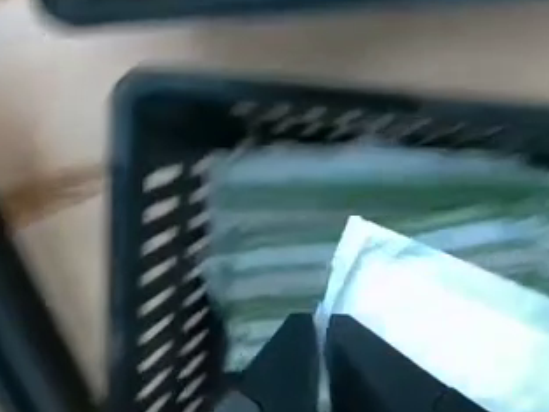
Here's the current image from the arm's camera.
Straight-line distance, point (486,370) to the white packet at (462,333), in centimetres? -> approximately 1.0 centimetres
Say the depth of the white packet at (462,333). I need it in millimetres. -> approximately 125 millimetres
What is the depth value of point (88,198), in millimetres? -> approximately 163 millimetres
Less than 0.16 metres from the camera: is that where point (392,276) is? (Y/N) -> Y
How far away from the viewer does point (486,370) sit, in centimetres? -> approximately 12.5 centimetres
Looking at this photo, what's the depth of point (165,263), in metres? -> approximately 0.128 metres
